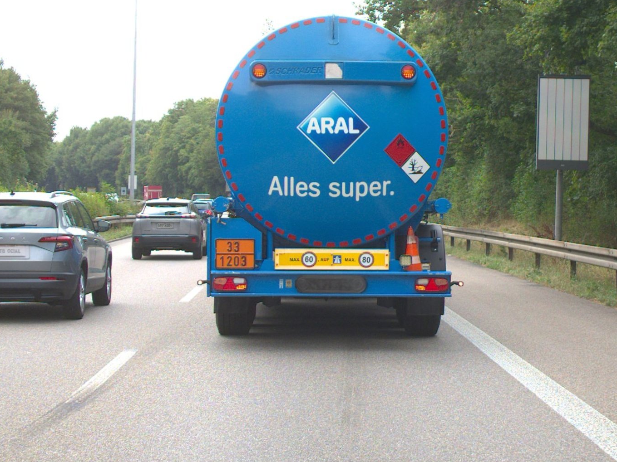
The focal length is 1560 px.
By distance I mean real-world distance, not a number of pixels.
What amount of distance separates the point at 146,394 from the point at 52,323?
24.0 ft

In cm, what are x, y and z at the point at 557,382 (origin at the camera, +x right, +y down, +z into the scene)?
(206, 125, 1283)

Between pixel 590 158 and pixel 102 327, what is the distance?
2225cm

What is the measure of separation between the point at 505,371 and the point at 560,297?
1134cm

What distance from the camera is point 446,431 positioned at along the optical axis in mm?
9988

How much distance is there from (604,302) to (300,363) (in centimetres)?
1017

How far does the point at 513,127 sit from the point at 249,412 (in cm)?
4779

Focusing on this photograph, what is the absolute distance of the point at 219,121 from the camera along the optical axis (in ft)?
49.6

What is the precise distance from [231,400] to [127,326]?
694 cm

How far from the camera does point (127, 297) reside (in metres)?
24.1

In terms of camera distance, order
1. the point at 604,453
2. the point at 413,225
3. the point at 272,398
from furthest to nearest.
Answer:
the point at 413,225 > the point at 272,398 > the point at 604,453

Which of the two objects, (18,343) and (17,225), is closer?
(18,343)

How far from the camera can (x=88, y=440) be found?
9.46 meters

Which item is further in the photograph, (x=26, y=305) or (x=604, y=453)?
(x=26, y=305)

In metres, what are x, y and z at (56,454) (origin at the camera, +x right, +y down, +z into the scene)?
(-1.45, 1.28, 8.98)

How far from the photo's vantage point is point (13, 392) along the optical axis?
12028 millimetres

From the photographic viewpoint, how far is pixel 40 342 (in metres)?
16.2

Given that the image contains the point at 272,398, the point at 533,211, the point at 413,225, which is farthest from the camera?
the point at 533,211

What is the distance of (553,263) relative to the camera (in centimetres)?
3241

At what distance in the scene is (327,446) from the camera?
942cm

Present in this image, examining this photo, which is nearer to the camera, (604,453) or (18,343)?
(604,453)

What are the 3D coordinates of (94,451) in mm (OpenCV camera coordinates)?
(-1249, 1281, 9095)

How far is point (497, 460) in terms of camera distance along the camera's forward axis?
892 centimetres
